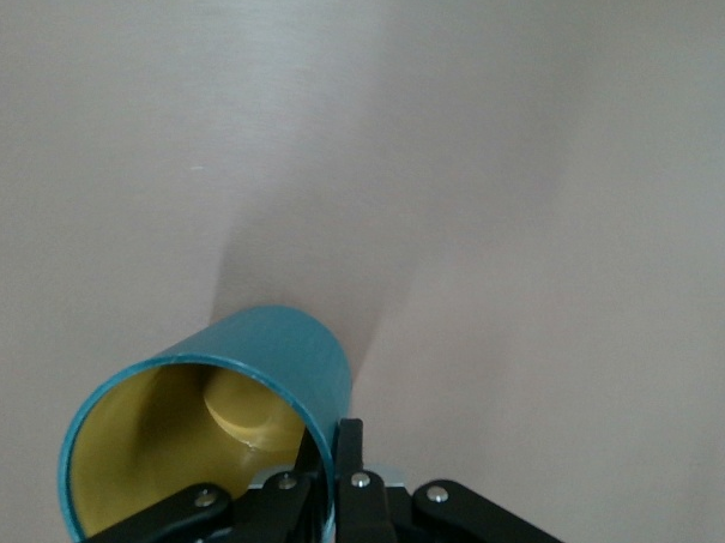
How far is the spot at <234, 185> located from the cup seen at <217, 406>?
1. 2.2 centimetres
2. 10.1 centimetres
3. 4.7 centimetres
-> 2
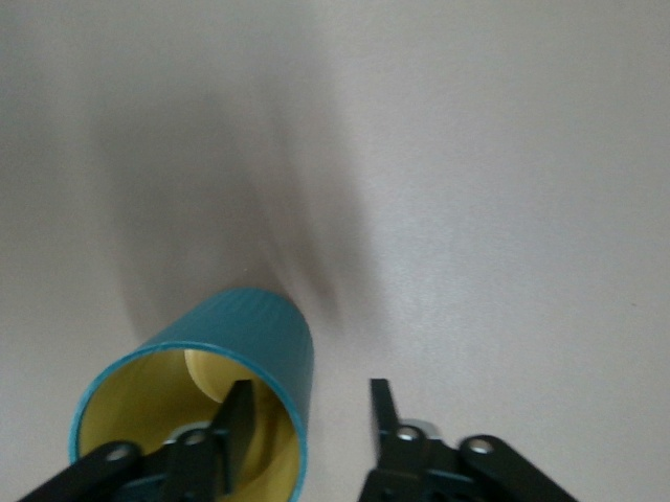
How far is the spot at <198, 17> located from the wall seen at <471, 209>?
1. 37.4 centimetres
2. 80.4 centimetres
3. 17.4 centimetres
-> 3
